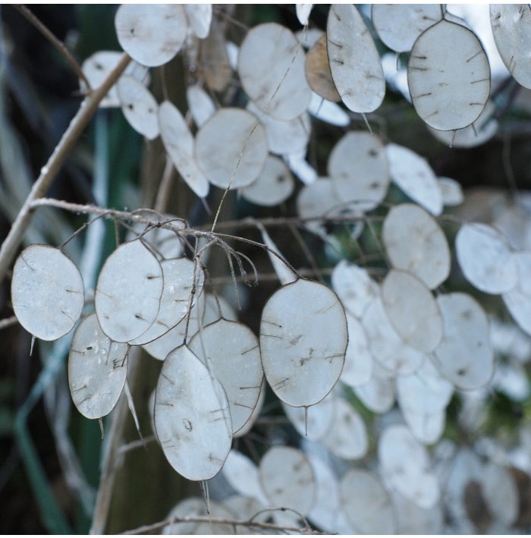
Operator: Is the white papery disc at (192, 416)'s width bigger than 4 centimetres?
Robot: no
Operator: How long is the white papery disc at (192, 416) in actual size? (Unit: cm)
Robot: around 4.4 centimetres
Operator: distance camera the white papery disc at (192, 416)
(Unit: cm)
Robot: I'd say 28.6 centimetres.
